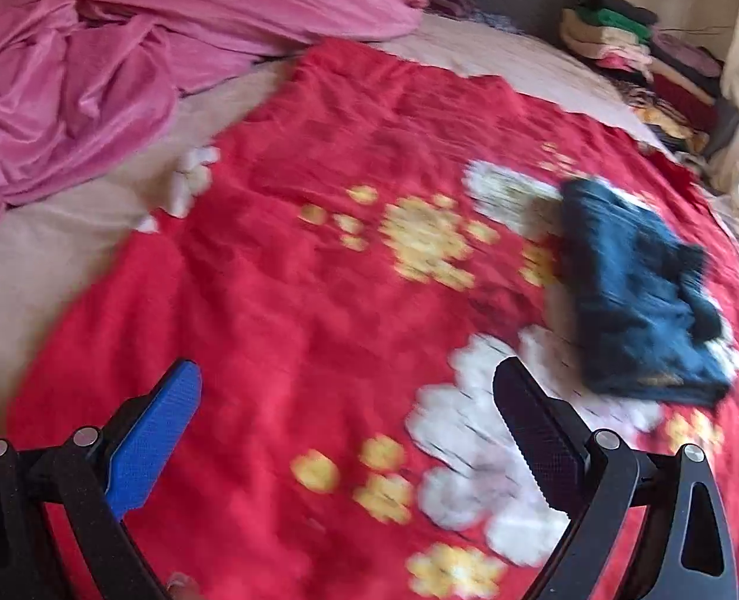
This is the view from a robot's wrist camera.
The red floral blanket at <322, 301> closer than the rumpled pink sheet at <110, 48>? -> yes
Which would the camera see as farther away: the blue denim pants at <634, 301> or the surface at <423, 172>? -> the surface at <423, 172>
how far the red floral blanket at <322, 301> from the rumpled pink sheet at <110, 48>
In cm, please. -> approximately 39.2 cm
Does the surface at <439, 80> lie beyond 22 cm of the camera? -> yes
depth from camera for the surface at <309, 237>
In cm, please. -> approximately 24.8 cm
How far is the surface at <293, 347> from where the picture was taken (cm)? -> approximately 19.7 cm
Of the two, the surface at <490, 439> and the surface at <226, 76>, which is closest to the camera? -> the surface at <490, 439>
